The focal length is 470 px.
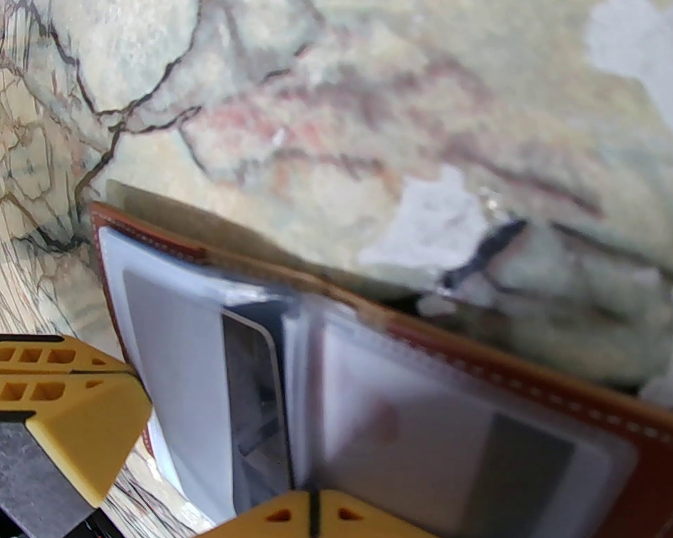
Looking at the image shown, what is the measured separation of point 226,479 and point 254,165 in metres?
0.083

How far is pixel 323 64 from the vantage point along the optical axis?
69 mm

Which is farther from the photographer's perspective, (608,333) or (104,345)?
(104,345)

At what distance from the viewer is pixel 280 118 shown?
0.256ft

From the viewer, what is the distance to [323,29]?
2.63 inches

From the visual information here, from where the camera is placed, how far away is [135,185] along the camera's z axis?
116mm

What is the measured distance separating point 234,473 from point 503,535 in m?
0.071

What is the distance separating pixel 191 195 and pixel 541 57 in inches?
3.10

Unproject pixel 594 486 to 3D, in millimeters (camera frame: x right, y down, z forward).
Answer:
(37, 32, 53)

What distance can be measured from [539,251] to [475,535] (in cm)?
5.0

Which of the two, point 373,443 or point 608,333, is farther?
point 373,443

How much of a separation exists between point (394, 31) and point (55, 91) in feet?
0.477

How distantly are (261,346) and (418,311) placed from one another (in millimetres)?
32

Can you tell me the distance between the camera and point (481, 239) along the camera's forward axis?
62 millimetres

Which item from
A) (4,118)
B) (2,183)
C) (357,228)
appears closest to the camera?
(357,228)

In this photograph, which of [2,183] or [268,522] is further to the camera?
[2,183]

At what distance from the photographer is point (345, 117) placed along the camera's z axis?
7.0 cm

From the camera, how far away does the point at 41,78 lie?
0.493ft

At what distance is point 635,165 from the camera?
0.046 meters

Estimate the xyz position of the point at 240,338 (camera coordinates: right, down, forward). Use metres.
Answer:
(-0.019, 0.014, 0.090)

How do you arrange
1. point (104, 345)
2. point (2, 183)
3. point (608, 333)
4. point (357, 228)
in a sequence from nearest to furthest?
point (608, 333), point (357, 228), point (104, 345), point (2, 183)

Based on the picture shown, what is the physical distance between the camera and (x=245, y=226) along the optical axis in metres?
0.092

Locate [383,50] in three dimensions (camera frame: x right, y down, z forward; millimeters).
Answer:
(7, -32, 62)
